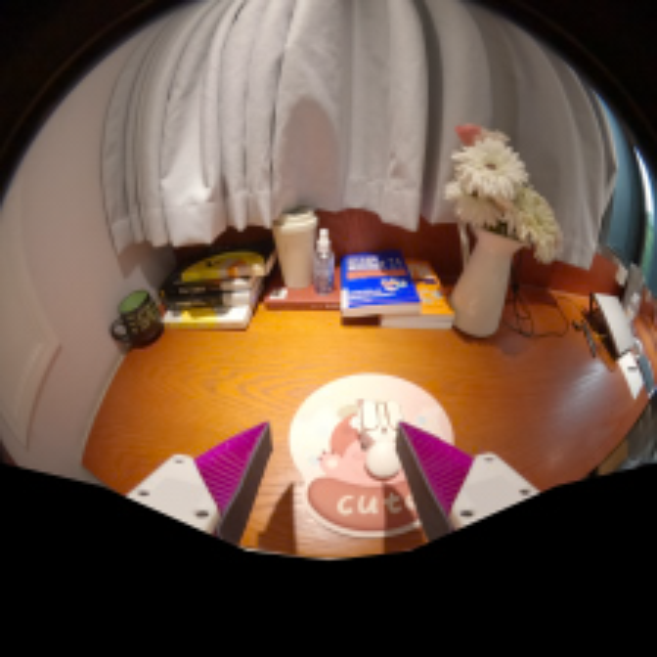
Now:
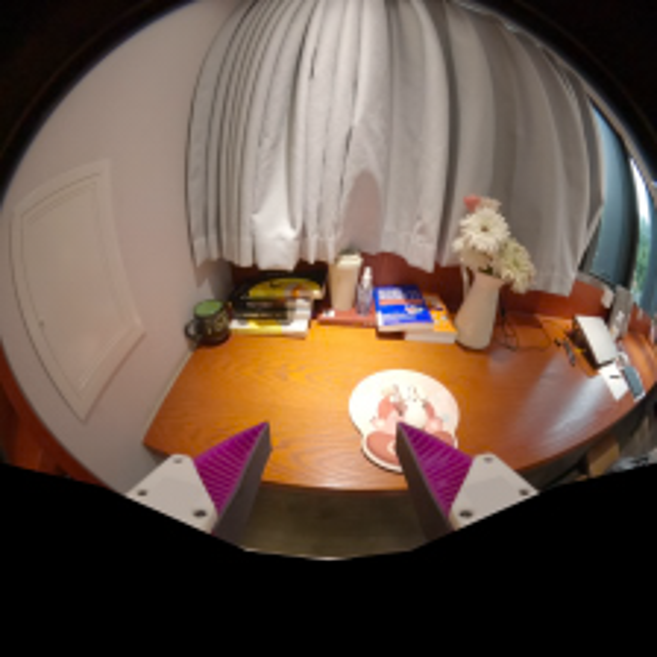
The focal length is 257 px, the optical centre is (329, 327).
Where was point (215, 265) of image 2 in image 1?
[144, 248]
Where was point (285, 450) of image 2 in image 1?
hidden
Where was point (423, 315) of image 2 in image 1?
[407, 291]
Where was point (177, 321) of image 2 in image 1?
[102, 321]
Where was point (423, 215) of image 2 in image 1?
[398, 151]
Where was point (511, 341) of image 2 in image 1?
[525, 325]
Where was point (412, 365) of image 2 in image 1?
[391, 361]
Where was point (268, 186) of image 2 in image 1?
[178, 141]
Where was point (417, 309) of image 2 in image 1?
[399, 283]
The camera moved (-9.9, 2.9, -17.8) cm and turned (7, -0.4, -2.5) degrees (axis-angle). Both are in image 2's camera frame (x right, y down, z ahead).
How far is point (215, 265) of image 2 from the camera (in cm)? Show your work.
Same point in image 1: (144, 248)
Lens distortion: too large to triangulate
Depth by eye ≈ 70.6 cm
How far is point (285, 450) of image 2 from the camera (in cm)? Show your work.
Same point in image 1: hidden, so can't triangulate
Depth by eye ≈ 40.9 cm
